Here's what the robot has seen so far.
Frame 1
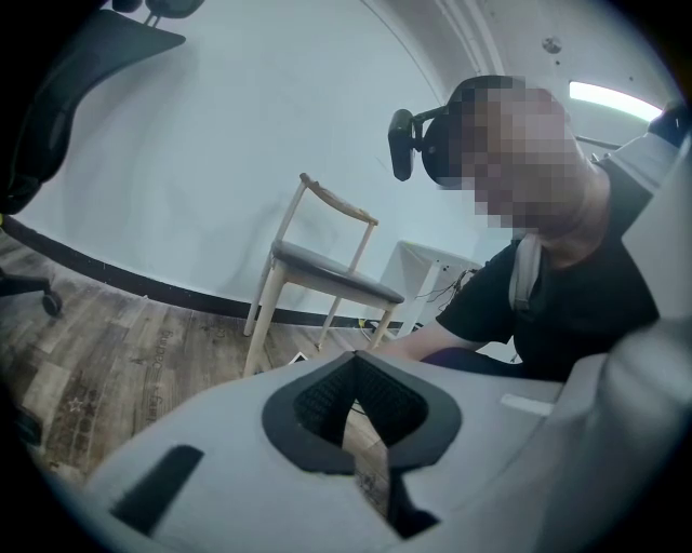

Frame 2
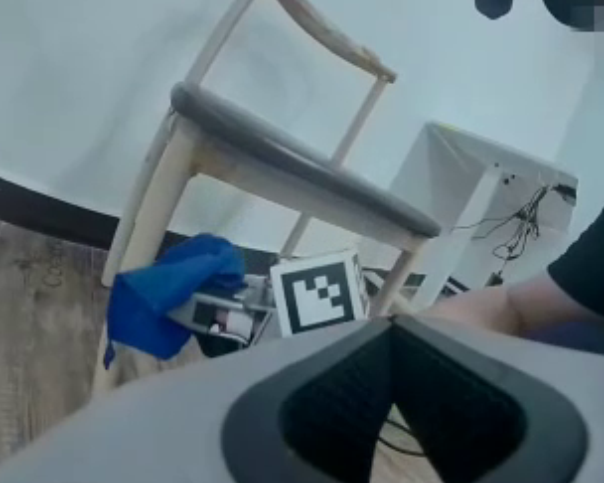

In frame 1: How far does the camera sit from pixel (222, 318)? About 23.7 inches.
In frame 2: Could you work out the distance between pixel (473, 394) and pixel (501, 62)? About 66.8 inches.
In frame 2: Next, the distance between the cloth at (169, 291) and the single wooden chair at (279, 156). About 5.8 inches.
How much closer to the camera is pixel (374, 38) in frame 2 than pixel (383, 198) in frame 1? 9.8 inches.
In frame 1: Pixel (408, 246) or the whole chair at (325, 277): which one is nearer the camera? The whole chair at (325, 277).
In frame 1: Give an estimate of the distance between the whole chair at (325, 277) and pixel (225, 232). About 20.8 inches.
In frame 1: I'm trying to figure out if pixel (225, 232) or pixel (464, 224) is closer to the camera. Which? Pixel (225, 232).
